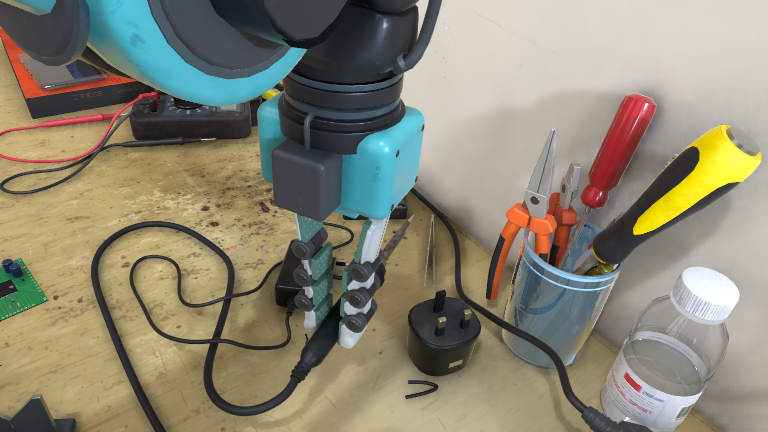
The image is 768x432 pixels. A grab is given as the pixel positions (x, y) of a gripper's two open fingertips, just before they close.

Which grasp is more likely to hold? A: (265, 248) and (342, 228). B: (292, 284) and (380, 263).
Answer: A

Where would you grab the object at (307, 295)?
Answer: [[269, 253], [337, 227]]

